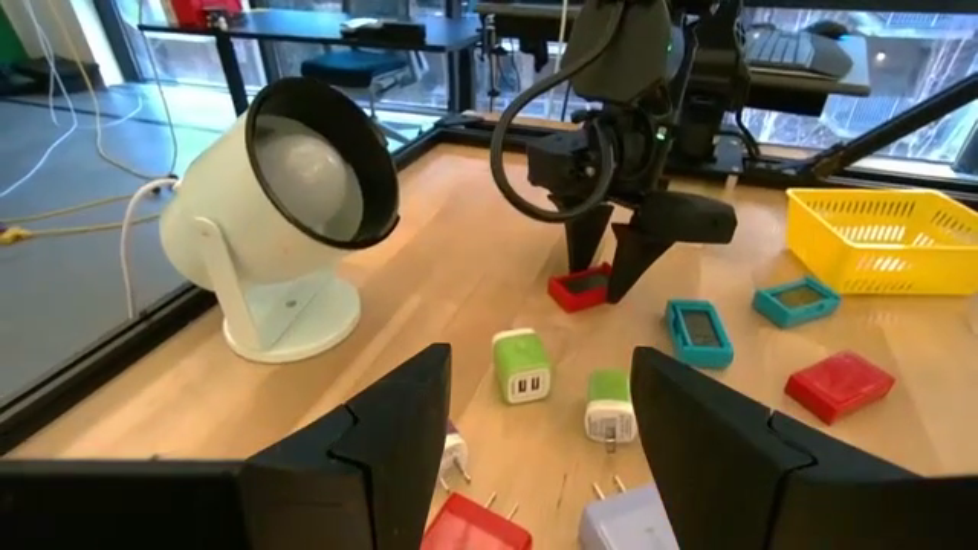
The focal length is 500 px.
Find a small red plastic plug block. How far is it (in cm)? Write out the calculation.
Position in the image: (844, 382)
Endpoints: (826, 359), (852, 410)
Apparent size = √((852 - 826)² + (410 - 359)²) = 57 px
True size ≈ 3.8 cm
Depth = focal length × true size / apparent size = 500 × 3.8 / 57 = 33.3 cm
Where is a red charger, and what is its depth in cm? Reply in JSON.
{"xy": [578, 289], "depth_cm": 41.4}
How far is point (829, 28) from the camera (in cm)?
114.8
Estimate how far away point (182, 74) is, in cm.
370.6
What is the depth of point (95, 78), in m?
3.889
